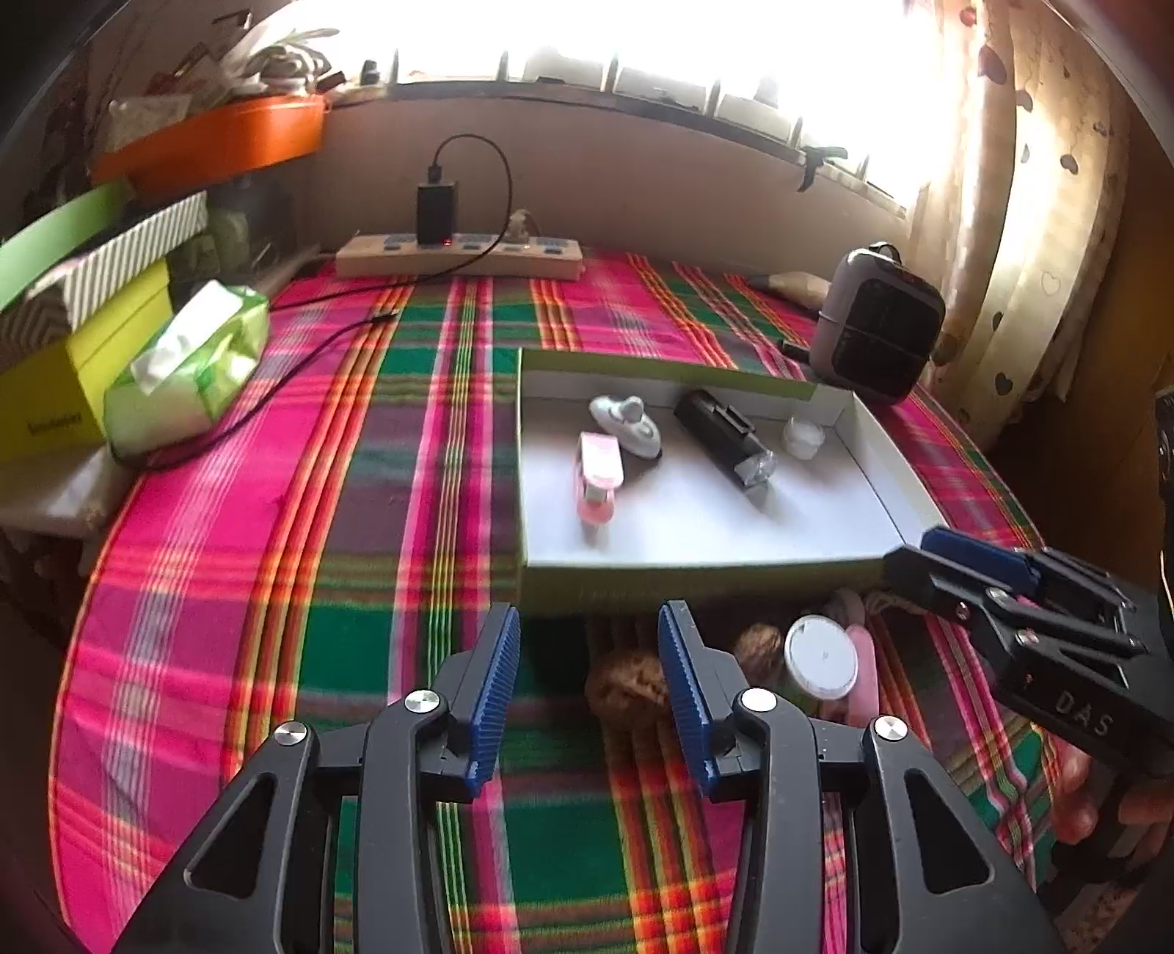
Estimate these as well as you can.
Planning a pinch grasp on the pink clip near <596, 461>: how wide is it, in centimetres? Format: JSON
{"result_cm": 2.0}

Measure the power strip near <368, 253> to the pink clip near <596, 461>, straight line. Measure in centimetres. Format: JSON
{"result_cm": 35.9}

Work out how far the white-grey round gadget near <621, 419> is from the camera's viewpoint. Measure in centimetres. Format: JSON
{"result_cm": 22.9}

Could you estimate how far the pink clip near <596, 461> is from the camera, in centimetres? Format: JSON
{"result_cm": 20.3}

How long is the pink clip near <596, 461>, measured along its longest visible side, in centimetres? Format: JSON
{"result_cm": 4.4}

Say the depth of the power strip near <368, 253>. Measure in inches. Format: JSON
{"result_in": 14.4}

